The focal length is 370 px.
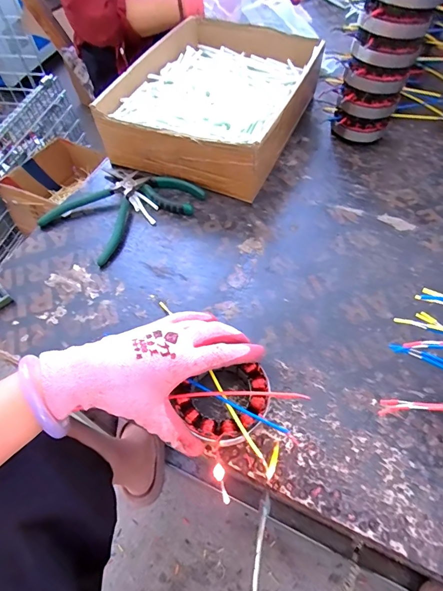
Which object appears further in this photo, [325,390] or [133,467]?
[133,467]

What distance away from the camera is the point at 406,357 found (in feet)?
1.247

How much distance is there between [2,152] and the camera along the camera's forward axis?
40.27 inches

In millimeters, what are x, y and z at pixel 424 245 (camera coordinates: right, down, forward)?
(250, -61, 460)

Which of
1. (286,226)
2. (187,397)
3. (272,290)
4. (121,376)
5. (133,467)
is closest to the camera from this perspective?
(121,376)

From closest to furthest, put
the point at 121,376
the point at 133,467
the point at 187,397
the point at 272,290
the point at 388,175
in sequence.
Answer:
the point at 121,376, the point at 187,397, the point at 272,290, the point at 388,175, the point at 133,467

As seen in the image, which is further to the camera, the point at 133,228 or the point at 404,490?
the point at 133,228

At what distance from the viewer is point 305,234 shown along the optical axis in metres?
0.481

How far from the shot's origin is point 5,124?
0.995 metres

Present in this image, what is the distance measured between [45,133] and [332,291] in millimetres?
1079

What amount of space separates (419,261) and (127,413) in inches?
14.47

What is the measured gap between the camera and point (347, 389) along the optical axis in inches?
14.33

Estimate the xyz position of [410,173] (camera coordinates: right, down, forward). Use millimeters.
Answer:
(273, -177, 542)

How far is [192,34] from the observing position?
2.103ft

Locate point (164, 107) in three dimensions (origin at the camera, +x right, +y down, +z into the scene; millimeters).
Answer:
(-78, -259, 516)

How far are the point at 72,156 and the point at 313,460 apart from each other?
103.1 centimetres

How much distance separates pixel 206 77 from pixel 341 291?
0.403 m

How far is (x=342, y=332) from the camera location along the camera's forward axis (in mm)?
399

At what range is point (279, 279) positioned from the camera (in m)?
0.441

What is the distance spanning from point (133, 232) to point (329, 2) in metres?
0.796

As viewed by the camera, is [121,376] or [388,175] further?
[388,175]

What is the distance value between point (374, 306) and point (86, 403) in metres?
0.309

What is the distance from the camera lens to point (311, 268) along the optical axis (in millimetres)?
448
